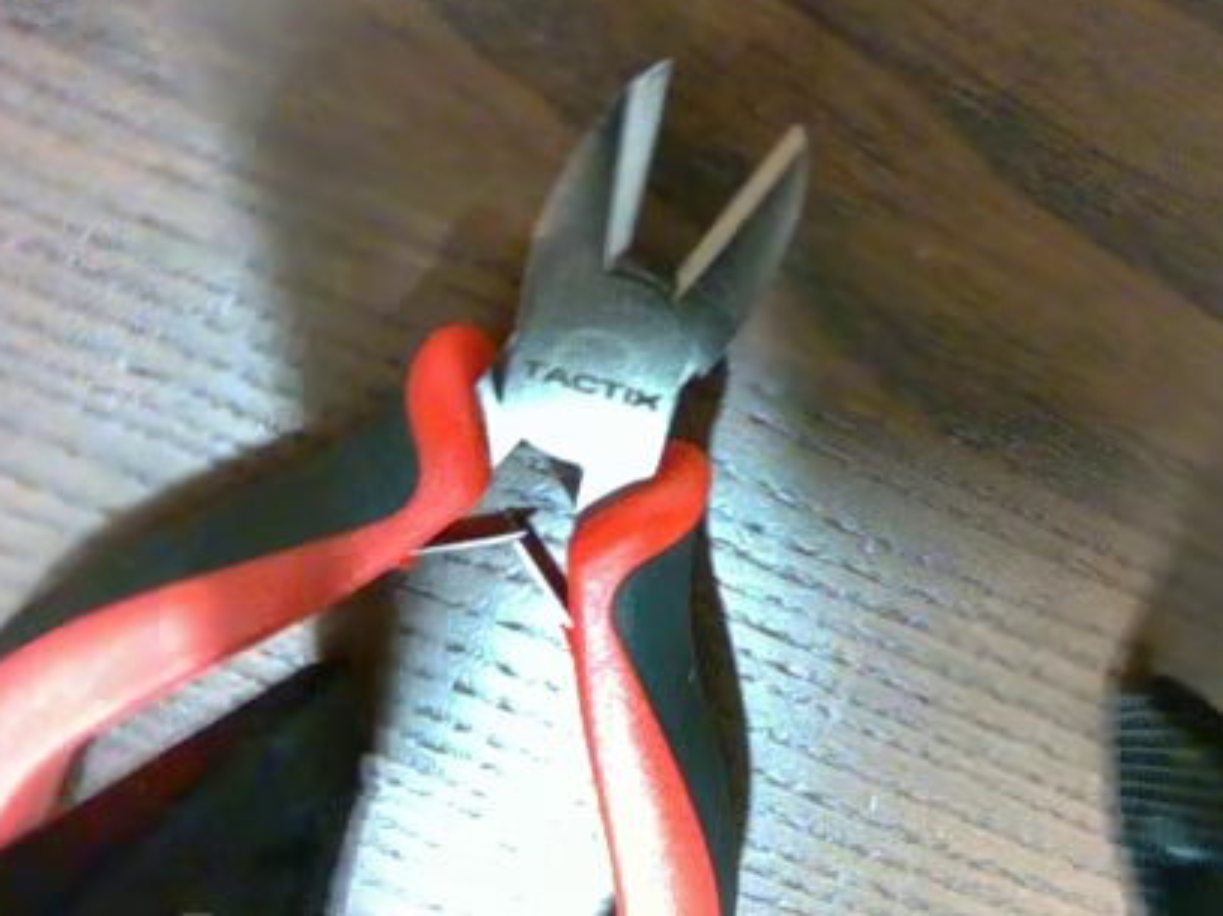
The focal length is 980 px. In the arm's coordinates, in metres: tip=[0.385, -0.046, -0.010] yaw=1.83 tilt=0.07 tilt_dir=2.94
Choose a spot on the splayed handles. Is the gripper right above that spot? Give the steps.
Splayed handles: at (139, 662)
Where the gripper would land: (731, 722)
Error right in the image: about -0.050 m
Error up in the image: about 0.015 m
Image right, in the arm's axes = (cos(yaw), sin(yaw)) = (cos(1.83), sin(1.83)) = (-0.256, 0.967)
Image up, in the arm's axes = (-sin(yaw), cos(yaw)) = (-0.967, -0.256)
Move = error right * image right + error up * image up = -0.050 * (-0.256, 0.967) + 0.015 * (-0.967, -0.256) = (-0.002, -0.052) m
Target = tip + move = (0.385, -0.046) + (-0.002, -0.052) = (0.383, -0.098) m
Distance to move = sqrt((-0.002)^2 + (-0.052)^2) = 0.052 m
Lined up (within 0.02 m)? 0.052 >= 0.02, so no
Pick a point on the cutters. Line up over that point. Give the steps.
Cutters: at (590, 406)
Where the gripper would land: (731, 722)
Error right in the image: about -0.011 m
Error up in the image: about 0.038 m
Image right, in the arm's axes = (cos(yaw), sin(yaw)) = (cos(1.83), sin(1.83)) = (-0.256, 0.967)
Image up, in the arm's axes = (-sin(yaw), cos(yaw)) = (-0.967, -0.256)
Move = error right * image right + error up * image up = -0.011 * (-0.256, 0.967) + 0.038 * (-0.967, -0.256) = (-0.034, -0.020) m
Target = tip + move = (0.385, -0.046) + (-0.034, -0.020) = (0.351, -0.066) m
Distance to move = sqrt((-0.034)^2 + (-0.020)^2) = 0.039 m
Lined up already (within 0.02 m)? 0.039 >= 0.02, so no
